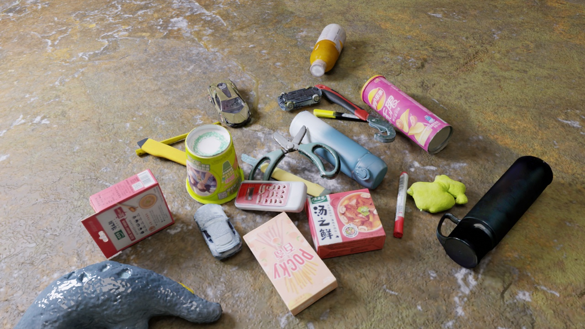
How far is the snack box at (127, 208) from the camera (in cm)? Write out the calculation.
Edges: (87, 230), (161, 190)
True size ≈ 14.2 cm
Apparent size = √((161 − 87)² + (230 − 190)²) = 84 px
Focal length ≈ 420 px
Distance = focal length × true size / apparent size = 420 × 14.2 / 84 = 71.0 cm
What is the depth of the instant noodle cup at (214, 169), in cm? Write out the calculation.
Edges: (213, 124), (213, 203)
True size ≈ 14.5 cm
Apparent size = 203 − 124 = 79 px
Distance = focal length × true size / apparent size = 420 × 14.5 / 79 = 77.1 cm
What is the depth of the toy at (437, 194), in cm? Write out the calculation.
Edges: (414, 201), (465, 185)
True size ≈ 9.6 cm
Apparent size = √((465 − 414)² + (201 − 185)²) = 53 px
Distance = focal length × true size / apparent size = 420 × 9.6 / 53 = 76.1 cm
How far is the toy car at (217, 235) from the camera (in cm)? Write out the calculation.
Edges: (204, 204), (230, 256)
True size ≈ 10.0 cm
Apparent size = √((230 − 204)² + (256 − 204)²) = 58 px
Distance = focal length × true size / apparent size = 420 × 10.0 / 58 = 72.4 cm
